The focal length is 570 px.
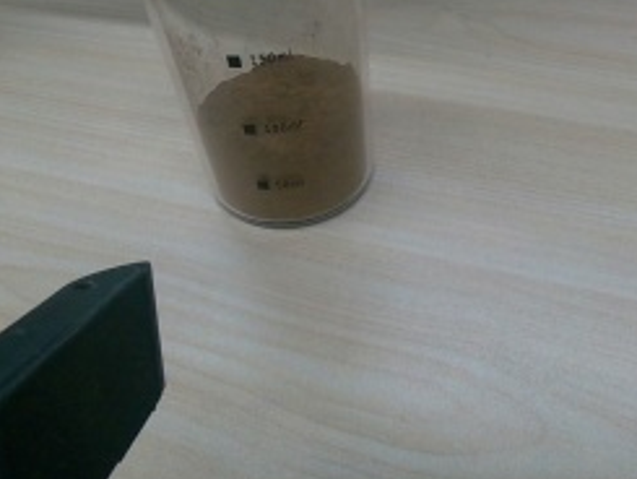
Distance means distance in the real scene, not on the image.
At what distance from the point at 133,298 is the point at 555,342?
126mm

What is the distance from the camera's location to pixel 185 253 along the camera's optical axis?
20.1 cm

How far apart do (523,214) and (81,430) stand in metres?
0.164

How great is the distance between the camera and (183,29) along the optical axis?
6.14 inches

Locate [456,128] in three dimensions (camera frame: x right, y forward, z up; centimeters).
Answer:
(5.8, 23.1, 4.6)

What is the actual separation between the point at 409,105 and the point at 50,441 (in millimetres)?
207

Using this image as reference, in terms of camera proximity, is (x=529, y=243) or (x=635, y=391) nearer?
(x=635, y=391)

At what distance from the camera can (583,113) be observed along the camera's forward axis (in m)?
0.230

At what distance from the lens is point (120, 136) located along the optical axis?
0.816 ft

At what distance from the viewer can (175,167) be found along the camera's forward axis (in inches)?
9.12

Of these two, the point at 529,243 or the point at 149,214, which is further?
the point at 149,214

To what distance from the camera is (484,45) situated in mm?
271

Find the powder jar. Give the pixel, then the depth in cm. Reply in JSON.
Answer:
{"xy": [271, 97], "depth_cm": 16.4}

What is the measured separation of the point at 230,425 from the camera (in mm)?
157

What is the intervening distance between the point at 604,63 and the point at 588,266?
127 mm

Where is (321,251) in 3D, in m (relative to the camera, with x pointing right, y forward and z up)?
(0.001, 0.195, -0.004)

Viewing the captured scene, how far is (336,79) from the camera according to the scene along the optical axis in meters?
0.168

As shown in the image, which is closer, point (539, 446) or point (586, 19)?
point (539, 446)
